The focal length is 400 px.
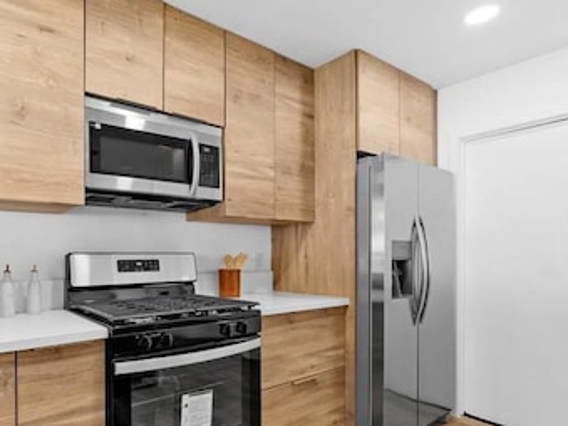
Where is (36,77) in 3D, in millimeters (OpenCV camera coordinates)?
(-992, -536, 1511)

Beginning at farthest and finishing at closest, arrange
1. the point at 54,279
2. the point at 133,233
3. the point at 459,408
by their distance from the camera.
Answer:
the point at 459,408
the point at 133,233
the point at 54,279

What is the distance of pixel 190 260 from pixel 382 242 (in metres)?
1.12

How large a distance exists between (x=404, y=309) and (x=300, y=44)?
5.58 ft

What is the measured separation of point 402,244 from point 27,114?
2.16 metres

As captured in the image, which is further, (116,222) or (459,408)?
(459,408)

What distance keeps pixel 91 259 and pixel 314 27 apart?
5.66 ft

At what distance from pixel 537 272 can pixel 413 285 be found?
0.85 m

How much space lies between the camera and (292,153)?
2.67 m

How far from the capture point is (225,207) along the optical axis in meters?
2.23

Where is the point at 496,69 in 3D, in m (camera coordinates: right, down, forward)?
(1.35, -0.92, 3.20)

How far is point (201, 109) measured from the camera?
2.14m

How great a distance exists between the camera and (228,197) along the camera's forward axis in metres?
2.24

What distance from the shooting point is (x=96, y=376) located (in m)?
1.32

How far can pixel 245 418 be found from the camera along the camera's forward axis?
5.94ft

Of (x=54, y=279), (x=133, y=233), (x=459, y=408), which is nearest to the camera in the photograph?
(x=54, y=279)

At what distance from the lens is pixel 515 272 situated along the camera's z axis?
304cm

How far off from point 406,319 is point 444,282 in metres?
0.55

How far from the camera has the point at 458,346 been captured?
125 inches

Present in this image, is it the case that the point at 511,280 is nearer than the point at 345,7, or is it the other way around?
the point at 345,7

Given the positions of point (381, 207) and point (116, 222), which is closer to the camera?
point (116, 222)

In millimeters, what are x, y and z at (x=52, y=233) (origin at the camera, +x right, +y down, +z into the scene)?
(-1159, 103, 1829)

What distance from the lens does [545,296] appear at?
9.59 ft
